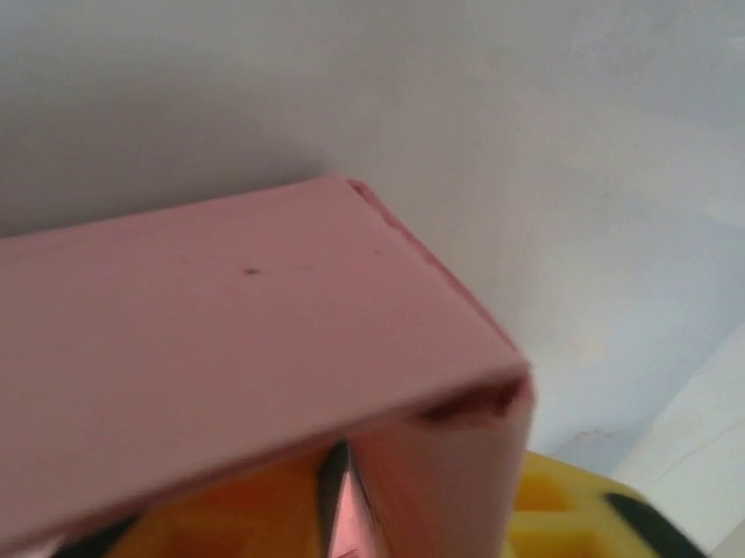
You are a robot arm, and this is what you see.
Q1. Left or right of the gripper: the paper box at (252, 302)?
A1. Left

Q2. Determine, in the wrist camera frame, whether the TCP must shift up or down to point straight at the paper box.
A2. Up

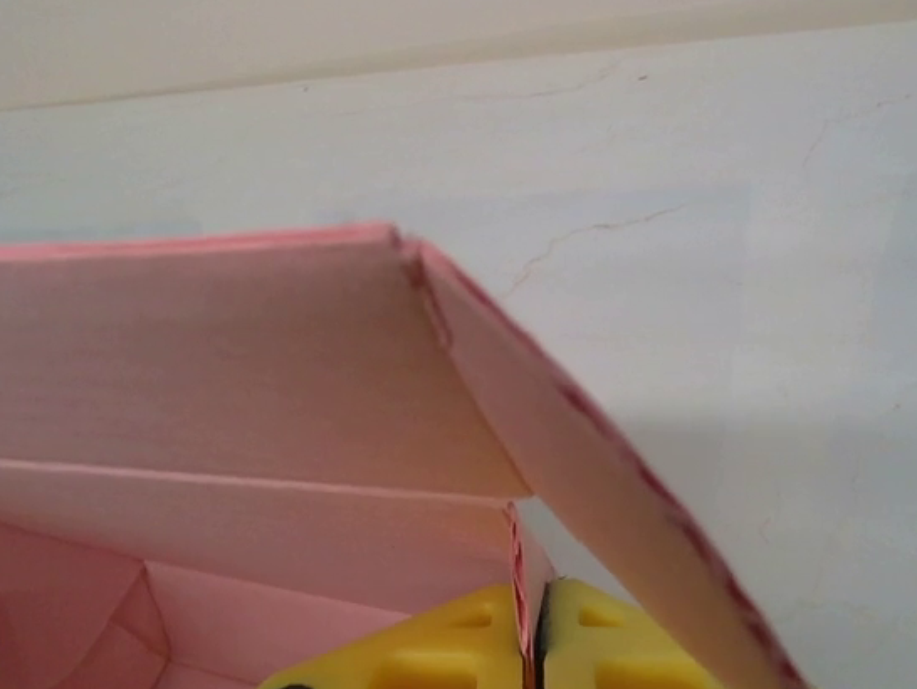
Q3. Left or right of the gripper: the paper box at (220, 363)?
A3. Left

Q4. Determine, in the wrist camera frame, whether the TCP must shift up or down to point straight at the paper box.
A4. Up

